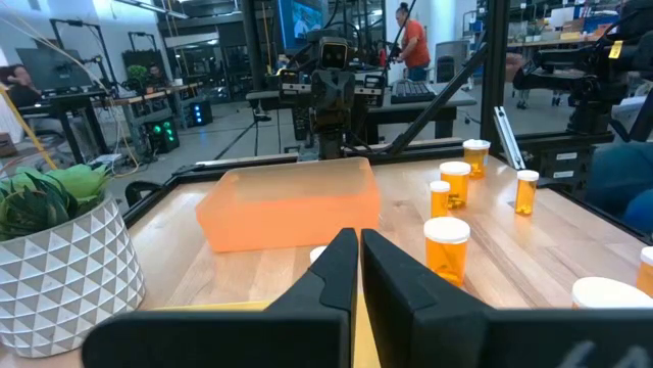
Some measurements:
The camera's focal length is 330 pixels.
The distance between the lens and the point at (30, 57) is 342.8 centimeters.
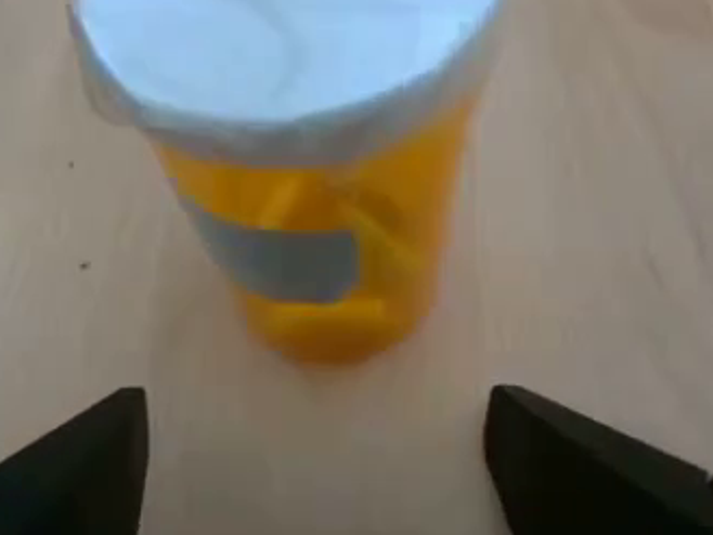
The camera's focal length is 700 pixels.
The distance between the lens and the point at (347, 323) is 11.2 centimeters.
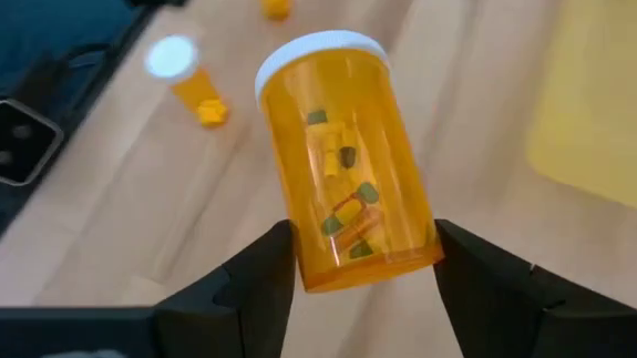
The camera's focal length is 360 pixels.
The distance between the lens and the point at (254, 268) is 7.4 centimeters.
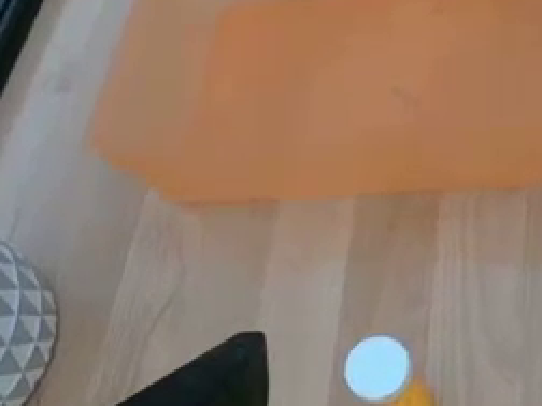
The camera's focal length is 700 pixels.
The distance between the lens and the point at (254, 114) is 45.5 centimeters.
